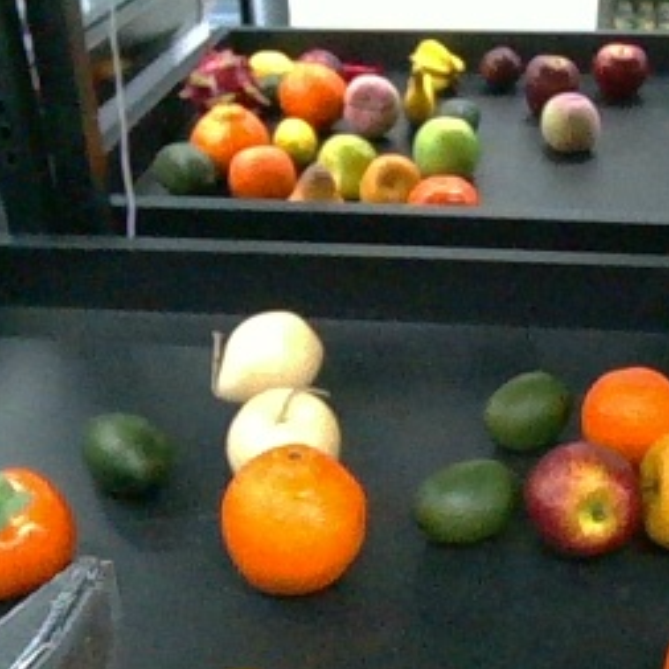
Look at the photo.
If you covered the half of the photo that does show the apple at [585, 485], which half would stay visible, right or left? Left
If this photo were rotated 180 degrees, which side would the apple be on, right or left? Left
